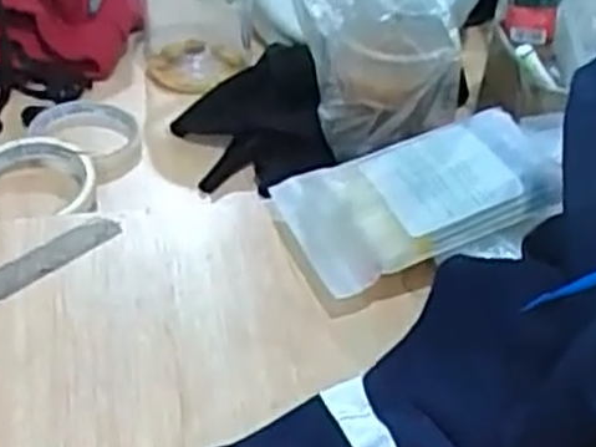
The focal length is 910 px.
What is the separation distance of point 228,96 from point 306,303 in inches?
11.44

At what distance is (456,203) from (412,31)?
0.474ft

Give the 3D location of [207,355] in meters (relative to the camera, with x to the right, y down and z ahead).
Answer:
(-0.053, 0.077, 0.534)

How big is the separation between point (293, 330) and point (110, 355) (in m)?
0.109

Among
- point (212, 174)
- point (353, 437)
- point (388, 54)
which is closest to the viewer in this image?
point (353, 437)

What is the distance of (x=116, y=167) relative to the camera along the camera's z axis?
0.732m

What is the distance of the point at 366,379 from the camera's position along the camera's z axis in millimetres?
500

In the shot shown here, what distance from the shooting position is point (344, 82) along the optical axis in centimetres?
68.2

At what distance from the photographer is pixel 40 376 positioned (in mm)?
507

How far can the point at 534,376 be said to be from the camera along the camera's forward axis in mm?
432

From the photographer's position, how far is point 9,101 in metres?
0.797

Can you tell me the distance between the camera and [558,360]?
42.0 centimetres

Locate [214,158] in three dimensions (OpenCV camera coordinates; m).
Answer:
(-0.068, -0.052, 0.754)

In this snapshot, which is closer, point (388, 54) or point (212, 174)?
point (388, 54)

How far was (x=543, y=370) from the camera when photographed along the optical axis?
427 millimetres

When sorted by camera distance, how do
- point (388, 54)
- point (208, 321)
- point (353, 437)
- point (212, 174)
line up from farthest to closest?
point (212, 174)
point (388, 54)
point (208, 321)
point (353, 437)

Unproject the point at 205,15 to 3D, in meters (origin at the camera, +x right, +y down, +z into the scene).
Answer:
(-0.091, -0.206, 0.928)

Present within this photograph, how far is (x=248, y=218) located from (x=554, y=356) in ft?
0.883

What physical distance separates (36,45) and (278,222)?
0.311 m

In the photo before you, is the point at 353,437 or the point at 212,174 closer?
the point at 353,437

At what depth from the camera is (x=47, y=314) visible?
1.805ft

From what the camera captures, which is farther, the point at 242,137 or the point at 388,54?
the point at 242,137

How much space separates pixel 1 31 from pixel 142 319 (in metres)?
0.343
